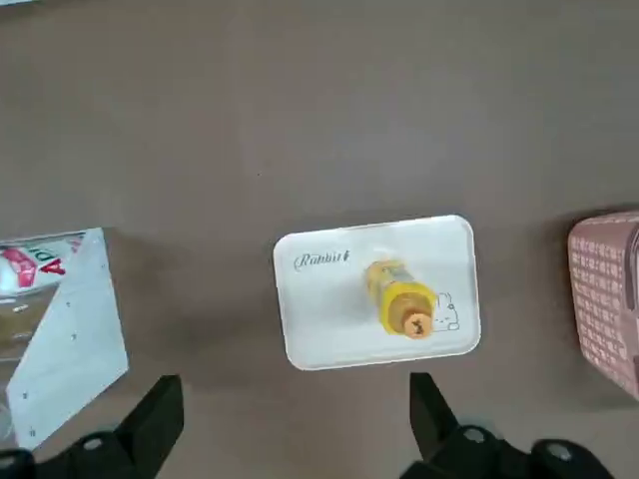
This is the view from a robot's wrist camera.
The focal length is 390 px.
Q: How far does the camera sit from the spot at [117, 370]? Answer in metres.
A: 0.60 m.
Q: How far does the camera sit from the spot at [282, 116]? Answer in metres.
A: 0.58 m.
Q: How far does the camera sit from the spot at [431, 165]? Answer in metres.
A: 0.58 m.
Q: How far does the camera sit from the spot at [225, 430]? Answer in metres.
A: 0.64 m.
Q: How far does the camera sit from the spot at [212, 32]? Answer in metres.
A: 0.57 m.
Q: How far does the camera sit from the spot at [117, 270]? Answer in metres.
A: 0.61 m.
